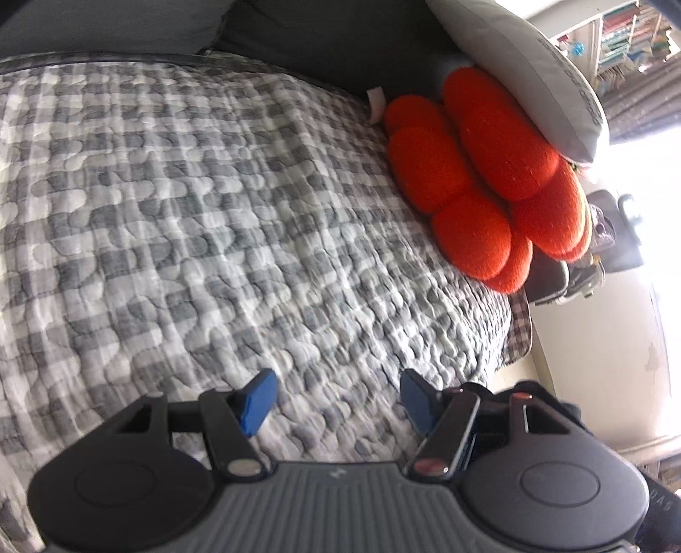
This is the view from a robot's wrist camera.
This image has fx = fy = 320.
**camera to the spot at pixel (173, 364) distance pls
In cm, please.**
15.4

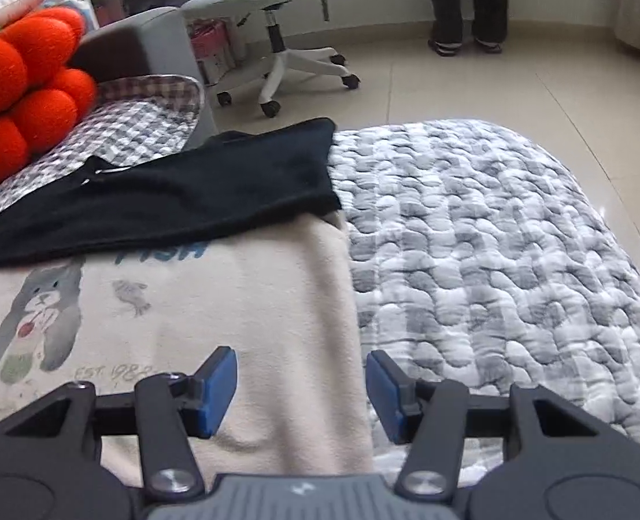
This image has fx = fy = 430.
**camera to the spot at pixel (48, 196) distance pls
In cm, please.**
39.9

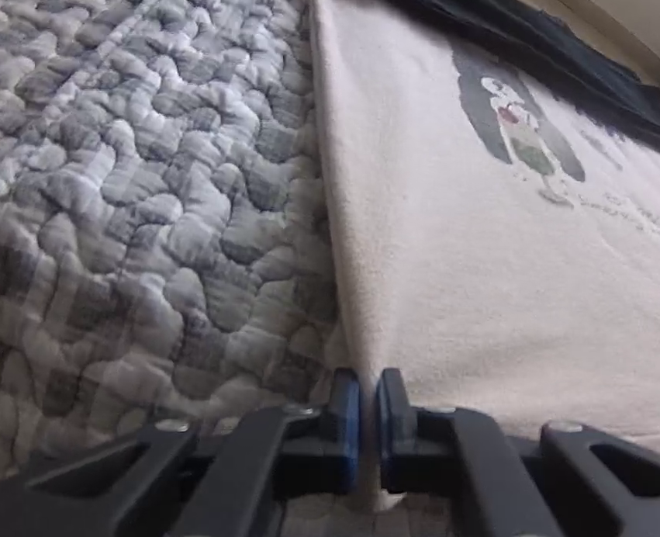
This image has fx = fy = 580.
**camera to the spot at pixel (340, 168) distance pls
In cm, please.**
23.0

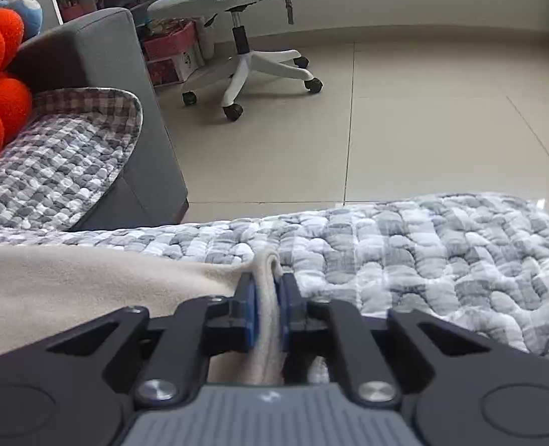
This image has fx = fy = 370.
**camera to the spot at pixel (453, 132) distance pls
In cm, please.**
101.2

